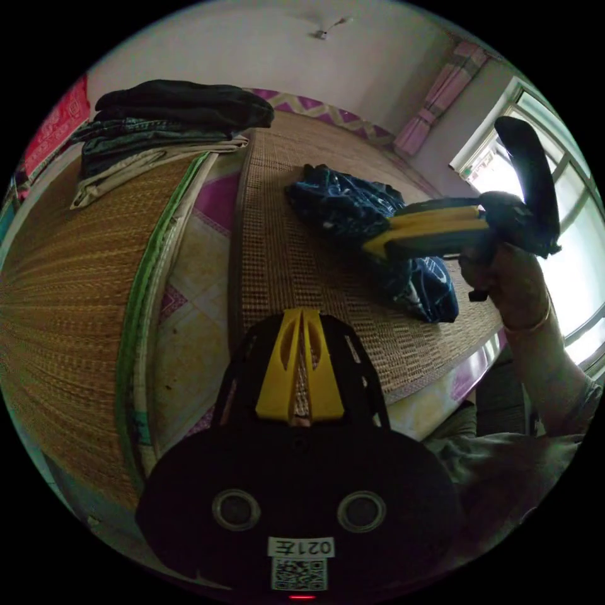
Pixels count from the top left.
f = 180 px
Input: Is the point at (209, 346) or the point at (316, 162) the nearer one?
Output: The point at (209, 346) is closer to the camera.
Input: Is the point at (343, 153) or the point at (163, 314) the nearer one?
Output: The point at (163, 314) is closer to the camera.
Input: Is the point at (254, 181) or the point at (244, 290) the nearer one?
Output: The point at (244, 290) is closer to the camera.
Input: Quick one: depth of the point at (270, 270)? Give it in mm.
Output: It's 220 mm away.
